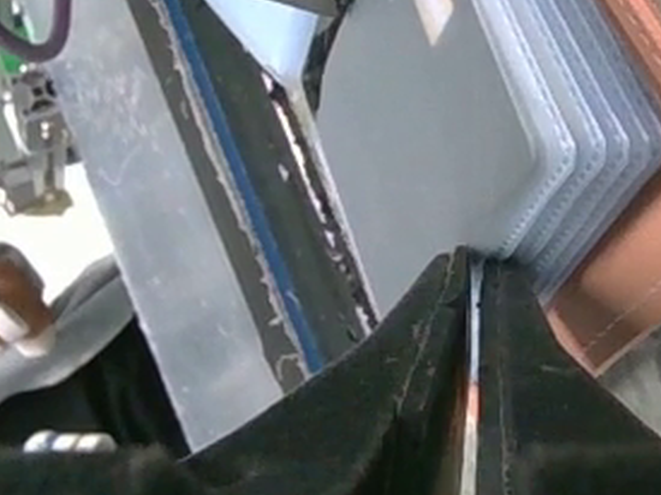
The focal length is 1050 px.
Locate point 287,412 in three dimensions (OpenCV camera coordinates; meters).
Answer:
(-0.003, 0.014, 0.091)

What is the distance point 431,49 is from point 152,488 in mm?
114

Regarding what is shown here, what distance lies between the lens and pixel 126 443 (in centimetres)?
115.8

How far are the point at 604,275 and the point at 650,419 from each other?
0.027 metres

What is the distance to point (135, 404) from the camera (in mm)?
1160

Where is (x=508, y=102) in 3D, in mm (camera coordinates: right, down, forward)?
(22, -18, 125)

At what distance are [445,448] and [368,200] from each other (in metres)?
0.083

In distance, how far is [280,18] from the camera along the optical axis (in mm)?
193

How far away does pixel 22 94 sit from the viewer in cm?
76.0

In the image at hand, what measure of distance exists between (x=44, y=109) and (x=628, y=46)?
0.690 metres

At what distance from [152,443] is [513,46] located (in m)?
1.070

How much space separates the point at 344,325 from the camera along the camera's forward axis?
0.287 meters

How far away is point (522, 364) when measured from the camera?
0.098 m

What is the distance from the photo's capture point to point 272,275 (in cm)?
32.7

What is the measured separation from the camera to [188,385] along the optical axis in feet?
2.140

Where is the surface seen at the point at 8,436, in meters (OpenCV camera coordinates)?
(-0.320, 0.188, 1.157)

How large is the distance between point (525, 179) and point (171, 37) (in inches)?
8.76

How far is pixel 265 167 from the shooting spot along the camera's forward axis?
30.5cm
